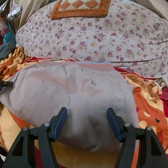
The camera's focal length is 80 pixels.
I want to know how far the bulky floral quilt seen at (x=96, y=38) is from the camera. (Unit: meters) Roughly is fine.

Depth: 0.39 meters.

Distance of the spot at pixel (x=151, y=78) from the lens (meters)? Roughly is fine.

Roughly 0.33 meters.

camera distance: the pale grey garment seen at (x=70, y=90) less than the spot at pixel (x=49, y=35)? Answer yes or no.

yes

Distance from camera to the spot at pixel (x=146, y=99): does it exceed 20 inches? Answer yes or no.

no

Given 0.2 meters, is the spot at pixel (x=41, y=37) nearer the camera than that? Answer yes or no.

no

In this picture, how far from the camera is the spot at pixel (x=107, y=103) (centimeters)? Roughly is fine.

The camera is 14 centimeters from the spot at pixel (x=107, y=103).

